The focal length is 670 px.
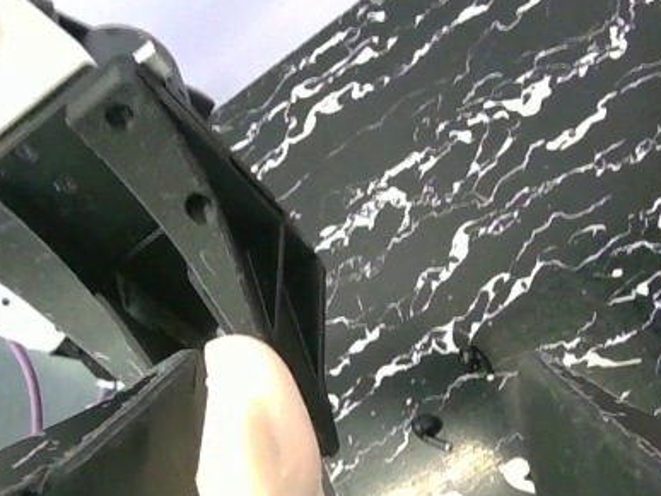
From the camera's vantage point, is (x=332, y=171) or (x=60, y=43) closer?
(x=60, y=43)

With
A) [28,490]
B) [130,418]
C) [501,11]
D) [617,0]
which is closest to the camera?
[28,490]

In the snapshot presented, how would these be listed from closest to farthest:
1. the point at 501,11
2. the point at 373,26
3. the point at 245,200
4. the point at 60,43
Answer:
1. the point at 60,43
2. the point at 245,200
3. the point at 501,11
4. the point at 373,26

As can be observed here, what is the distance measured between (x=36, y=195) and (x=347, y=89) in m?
0.489

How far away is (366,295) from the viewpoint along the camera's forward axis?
0.552 m

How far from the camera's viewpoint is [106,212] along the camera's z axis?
8.49 inches

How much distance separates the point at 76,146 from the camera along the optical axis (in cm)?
20.1

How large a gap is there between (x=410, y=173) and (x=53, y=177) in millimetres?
410

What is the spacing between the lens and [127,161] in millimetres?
191

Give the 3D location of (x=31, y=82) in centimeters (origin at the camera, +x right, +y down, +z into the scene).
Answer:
(-8.7, -4.8, 20.1)

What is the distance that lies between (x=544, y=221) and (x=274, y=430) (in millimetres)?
384

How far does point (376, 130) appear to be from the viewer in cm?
62.2

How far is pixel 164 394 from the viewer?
0.401 ft

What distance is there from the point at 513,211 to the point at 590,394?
42.6 centimetres

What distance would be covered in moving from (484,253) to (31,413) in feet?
1.572

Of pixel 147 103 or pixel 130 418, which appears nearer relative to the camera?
pixel 130 418

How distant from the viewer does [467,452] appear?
0.457 m

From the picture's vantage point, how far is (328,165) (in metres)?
0.633

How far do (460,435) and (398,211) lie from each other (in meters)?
0.198

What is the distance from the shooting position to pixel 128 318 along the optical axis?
0.678 ft

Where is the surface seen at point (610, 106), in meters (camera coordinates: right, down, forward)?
(0.219, -0.110, 0.515)

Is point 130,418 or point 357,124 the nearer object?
point 130,418

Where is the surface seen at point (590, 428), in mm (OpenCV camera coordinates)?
(39, 27, 97)
